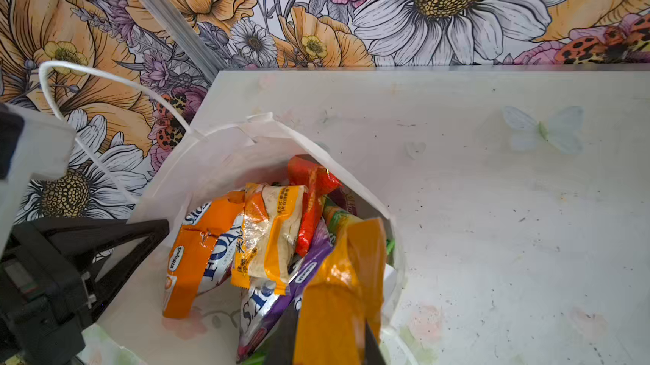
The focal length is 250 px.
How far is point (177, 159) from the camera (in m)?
0.210
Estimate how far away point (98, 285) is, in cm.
18.9
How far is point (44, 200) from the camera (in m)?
0.496
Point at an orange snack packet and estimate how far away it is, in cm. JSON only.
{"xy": [195, 243], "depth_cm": 24.1}
